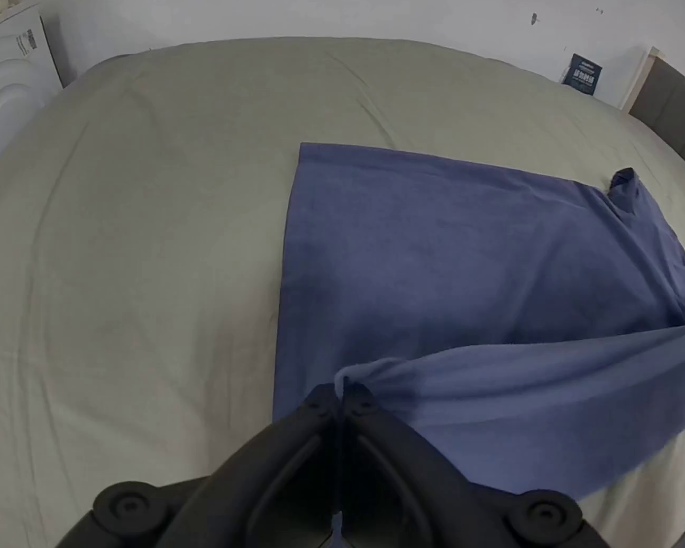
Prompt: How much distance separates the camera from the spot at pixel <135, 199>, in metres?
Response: 0.259 m.

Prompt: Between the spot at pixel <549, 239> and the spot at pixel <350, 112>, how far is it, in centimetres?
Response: Just about 29.3 cm.

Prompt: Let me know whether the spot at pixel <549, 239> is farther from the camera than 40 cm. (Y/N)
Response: N

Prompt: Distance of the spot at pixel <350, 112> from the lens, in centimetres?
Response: Roughly 36.5 cm from the viewpoint.

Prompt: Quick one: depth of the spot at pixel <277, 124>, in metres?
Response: Looks like 0.339 m.

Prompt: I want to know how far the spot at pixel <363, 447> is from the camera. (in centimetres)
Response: Roughly 7.7 cm from the viewpoint.

